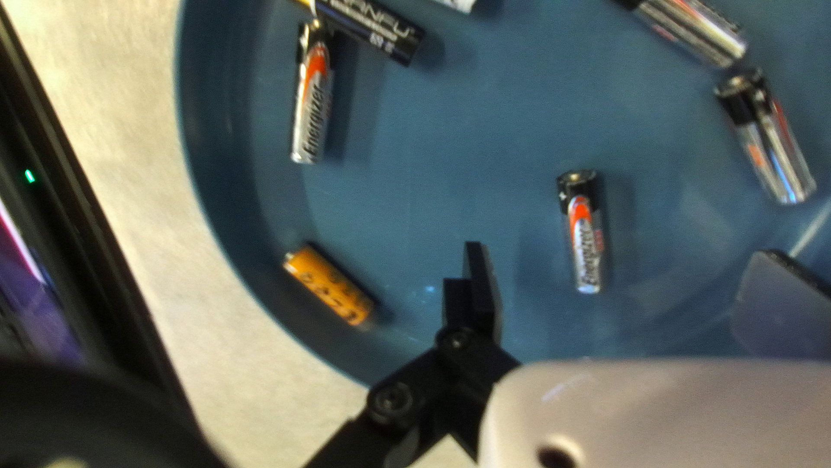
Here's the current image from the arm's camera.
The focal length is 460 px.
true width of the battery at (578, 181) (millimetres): 13
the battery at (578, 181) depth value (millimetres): 170
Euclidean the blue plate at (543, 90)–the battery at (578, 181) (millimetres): 36
